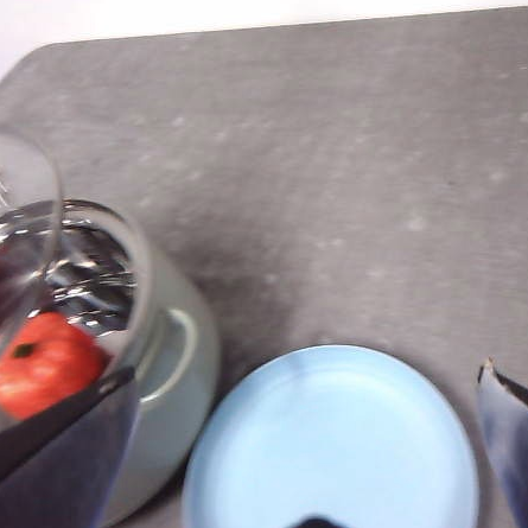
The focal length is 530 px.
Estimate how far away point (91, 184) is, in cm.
65.9
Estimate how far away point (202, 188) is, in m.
0.600
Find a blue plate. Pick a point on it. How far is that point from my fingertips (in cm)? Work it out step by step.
Where the fingertips would meet: pixel (308, 380), depth ≈ 13.4 cm
Blue plate: pixel (303, 462), depth ≈ 38.8 cm
Ahead = object depth - fingertip depth = 38.8 - 13.4 = 25.4 cm
Right of the fingertips ≈ -0.4 cm
Down from the fingertips ≈ 10.8 cm
Straight-line distance = √(ahead² + right² + down²) = √(25.4² + (-0.4)² + 10.8²) = 27.6 cm
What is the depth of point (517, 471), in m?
0.096
